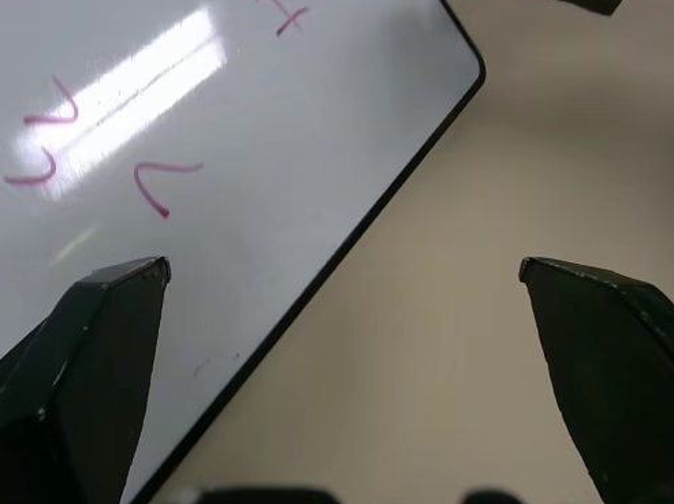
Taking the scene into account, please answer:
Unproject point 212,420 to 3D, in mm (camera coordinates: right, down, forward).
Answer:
(-40, 54, 174)

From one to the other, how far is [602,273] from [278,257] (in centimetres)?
12.7

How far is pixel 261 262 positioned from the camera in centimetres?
19.3

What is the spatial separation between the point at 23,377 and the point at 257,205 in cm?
13.9

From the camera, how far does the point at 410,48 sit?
0.26m

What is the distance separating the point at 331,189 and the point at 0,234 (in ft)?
0.39

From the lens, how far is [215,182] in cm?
18.7

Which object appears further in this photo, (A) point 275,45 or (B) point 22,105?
(A) point 275,45

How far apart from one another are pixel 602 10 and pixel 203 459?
0.24 metres

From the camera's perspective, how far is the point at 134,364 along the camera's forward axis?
0.08m

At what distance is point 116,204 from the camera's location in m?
0.17

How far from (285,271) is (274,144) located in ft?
0.16

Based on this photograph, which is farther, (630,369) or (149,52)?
(149,52)

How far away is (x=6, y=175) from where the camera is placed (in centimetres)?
14.7

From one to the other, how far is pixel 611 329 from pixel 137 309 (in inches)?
2.78

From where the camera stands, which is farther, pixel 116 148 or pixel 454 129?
pixel 454 129

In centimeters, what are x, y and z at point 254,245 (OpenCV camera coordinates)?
(-2.9, -0.3, 19.3)

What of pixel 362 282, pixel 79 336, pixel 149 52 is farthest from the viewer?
pixel 362 282

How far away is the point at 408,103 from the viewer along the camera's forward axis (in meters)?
0.25

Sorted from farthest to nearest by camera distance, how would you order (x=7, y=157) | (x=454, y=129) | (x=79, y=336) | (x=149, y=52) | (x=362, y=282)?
(x=454, y=129) → (x=362, y=282) → (x=149, y=52) → (x=7, y=157) → (x=79, y=336)

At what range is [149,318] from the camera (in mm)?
92

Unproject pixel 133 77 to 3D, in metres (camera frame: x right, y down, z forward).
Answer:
(-0.068, -0.059, 0.174)

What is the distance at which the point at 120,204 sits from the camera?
0.545 feet
